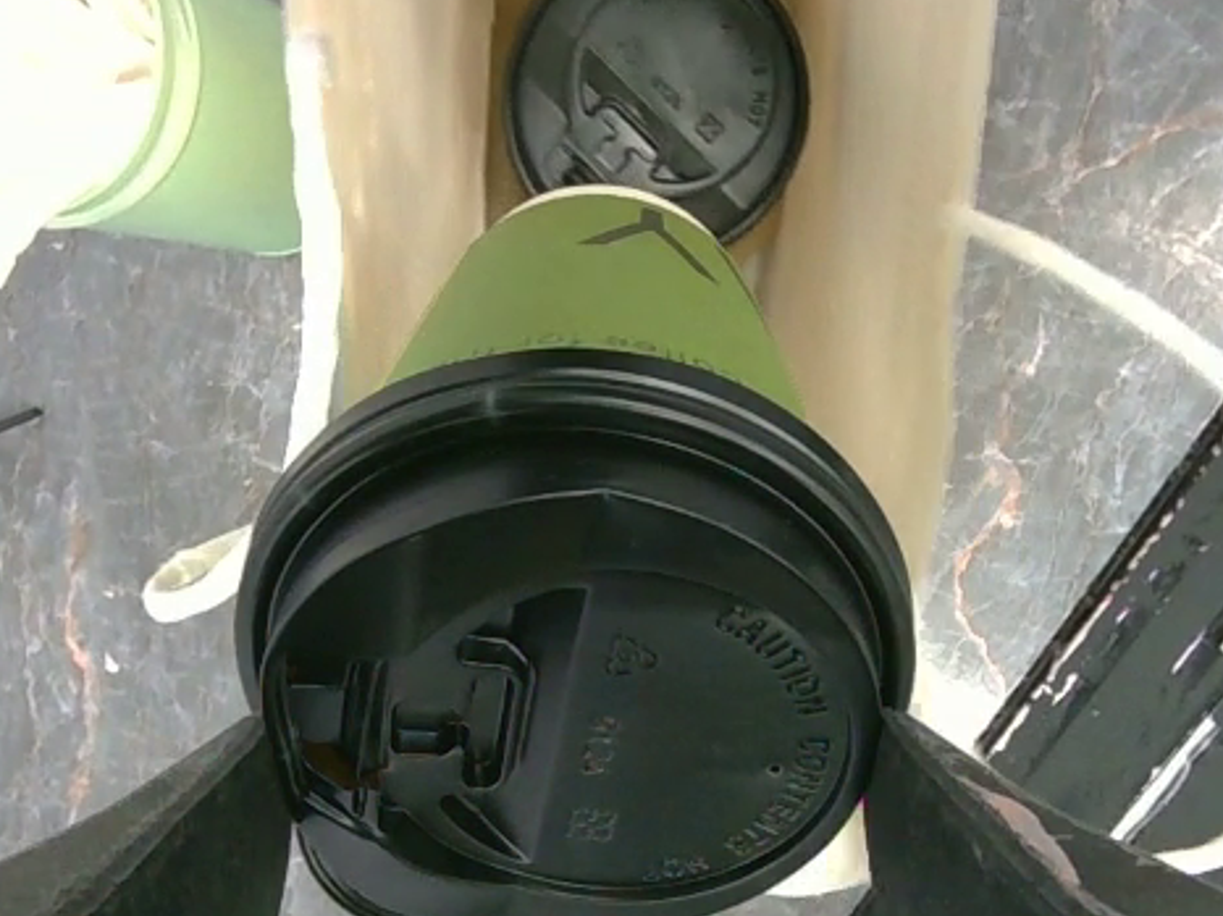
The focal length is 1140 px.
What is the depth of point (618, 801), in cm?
14.7
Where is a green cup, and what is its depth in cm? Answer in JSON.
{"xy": [200, 192], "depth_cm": 42.1}
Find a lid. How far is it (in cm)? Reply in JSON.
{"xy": [578, 620], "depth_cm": 13.1}
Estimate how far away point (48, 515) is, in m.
0.594
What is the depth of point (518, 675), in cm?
13.4
